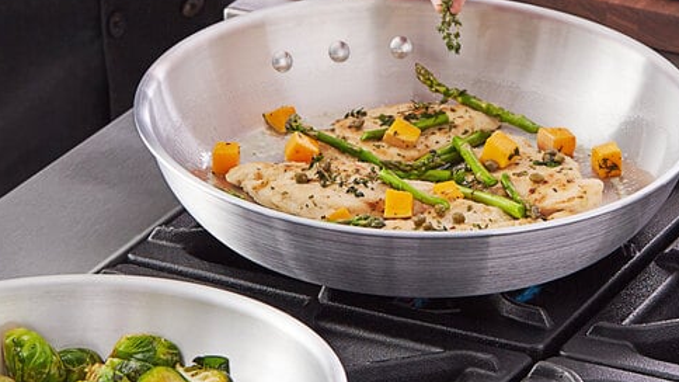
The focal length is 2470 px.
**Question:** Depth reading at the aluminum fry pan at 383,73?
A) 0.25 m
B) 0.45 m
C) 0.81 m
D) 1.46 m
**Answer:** D

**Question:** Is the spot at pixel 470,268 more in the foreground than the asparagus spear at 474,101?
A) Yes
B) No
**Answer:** A

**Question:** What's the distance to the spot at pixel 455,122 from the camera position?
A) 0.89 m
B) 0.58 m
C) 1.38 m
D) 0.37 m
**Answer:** C

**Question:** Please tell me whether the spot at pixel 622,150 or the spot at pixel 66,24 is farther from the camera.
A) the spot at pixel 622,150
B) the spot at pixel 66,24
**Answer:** B

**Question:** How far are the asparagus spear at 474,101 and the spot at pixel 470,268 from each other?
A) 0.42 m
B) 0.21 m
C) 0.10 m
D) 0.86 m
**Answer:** B

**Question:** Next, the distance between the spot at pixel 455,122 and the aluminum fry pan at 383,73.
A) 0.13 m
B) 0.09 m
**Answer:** B

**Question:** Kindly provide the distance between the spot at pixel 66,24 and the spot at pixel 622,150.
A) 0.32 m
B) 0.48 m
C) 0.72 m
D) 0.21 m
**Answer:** B

